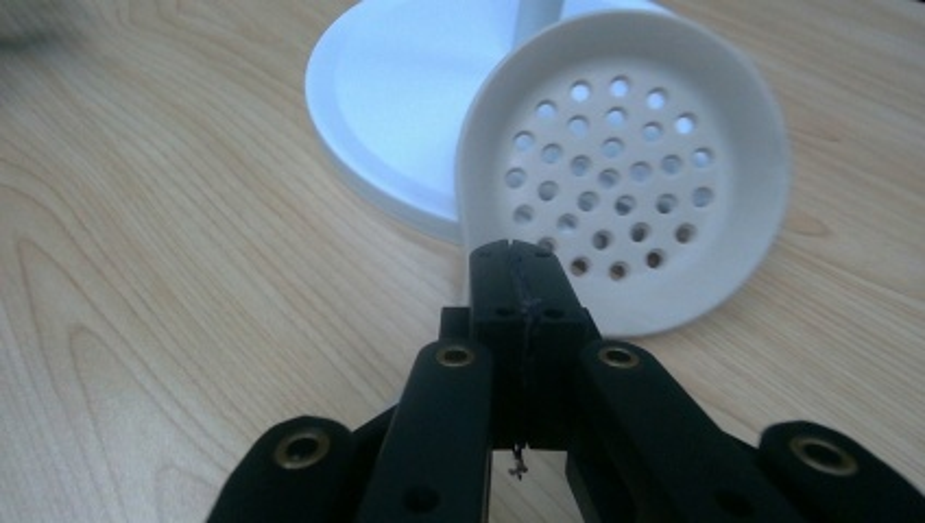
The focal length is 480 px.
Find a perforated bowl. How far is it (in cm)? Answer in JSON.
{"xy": [625, 155], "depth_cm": 15.5}
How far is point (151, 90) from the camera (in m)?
0.22
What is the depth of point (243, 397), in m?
0.14
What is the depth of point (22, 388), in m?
0.14
